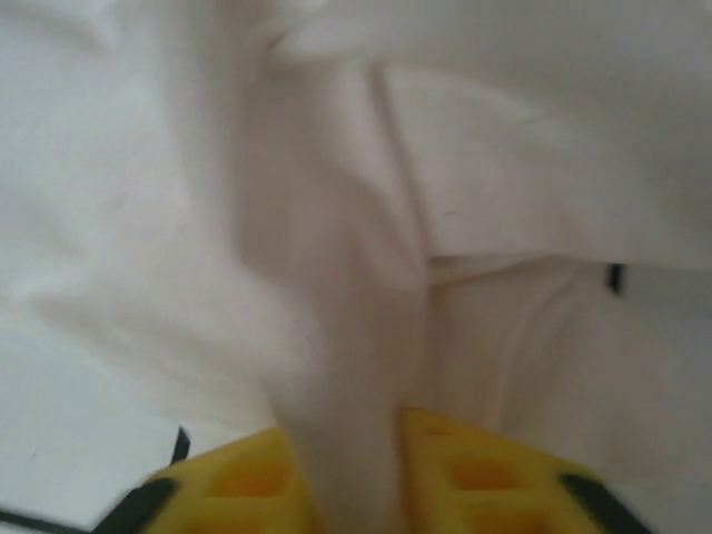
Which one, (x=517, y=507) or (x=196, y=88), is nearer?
(x=517, y=507)

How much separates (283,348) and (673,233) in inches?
4.23

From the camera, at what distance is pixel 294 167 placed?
123 millimetres

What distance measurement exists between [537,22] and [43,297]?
0.16 m

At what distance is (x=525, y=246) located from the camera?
0.12 m

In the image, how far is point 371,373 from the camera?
0.10 metres

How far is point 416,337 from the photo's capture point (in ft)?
0.37

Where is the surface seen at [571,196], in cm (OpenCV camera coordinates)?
(5.9, -2.0, 11.9)

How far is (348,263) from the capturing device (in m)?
0.12

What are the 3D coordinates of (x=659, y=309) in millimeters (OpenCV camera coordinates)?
(78, 10, 112)

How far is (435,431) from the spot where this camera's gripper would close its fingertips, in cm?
2.0

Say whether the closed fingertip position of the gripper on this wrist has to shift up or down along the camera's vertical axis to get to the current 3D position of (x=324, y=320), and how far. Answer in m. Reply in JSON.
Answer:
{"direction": "up", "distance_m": 0.022}

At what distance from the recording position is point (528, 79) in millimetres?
124

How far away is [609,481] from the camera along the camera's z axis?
0.10 metres

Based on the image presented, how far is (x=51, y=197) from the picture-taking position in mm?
123

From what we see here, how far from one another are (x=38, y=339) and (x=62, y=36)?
90 millimetres

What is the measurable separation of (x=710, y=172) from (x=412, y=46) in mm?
89

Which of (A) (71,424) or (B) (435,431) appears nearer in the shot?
(B) (435,431)

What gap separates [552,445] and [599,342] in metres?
0.03

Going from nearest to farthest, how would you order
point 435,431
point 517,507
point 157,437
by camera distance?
point 517,507 < point 435,431 < point 157,437

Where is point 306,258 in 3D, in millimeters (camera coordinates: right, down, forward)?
(-13, -3, 116)

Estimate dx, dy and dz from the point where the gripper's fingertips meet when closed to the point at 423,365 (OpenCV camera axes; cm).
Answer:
(1.5, -1.1, 1.8)

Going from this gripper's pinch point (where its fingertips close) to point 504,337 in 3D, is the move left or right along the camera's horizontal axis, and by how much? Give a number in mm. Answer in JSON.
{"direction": "right", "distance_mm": 36}

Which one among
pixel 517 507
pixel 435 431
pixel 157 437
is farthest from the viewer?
pixel 157 437

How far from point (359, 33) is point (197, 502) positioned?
122 millimetres

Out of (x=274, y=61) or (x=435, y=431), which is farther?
(x=274, y=61)

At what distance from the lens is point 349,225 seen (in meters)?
0.12
